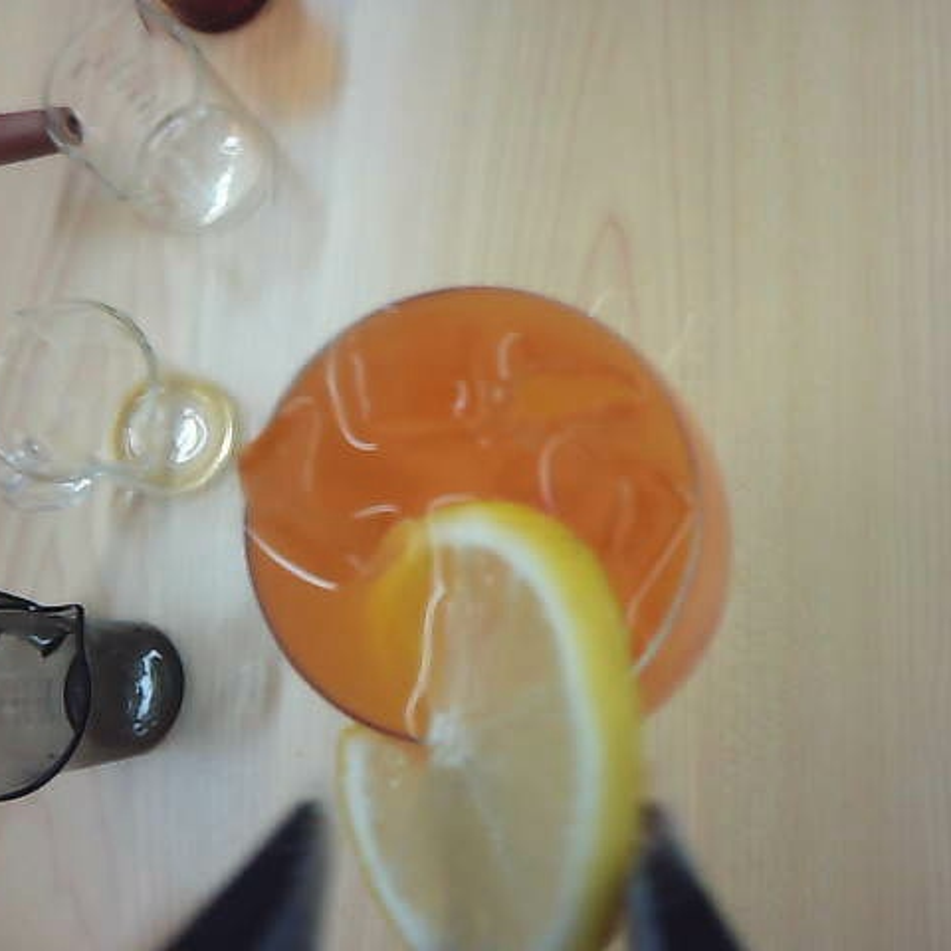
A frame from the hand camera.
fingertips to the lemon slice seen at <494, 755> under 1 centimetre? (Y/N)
N.
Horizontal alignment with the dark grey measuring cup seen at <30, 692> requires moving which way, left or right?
Left.
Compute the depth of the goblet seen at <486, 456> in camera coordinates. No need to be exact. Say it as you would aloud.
Twelve centimetres.
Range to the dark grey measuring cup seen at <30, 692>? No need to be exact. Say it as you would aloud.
Thirty centimetres.
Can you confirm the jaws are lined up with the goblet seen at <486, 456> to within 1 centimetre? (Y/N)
N.
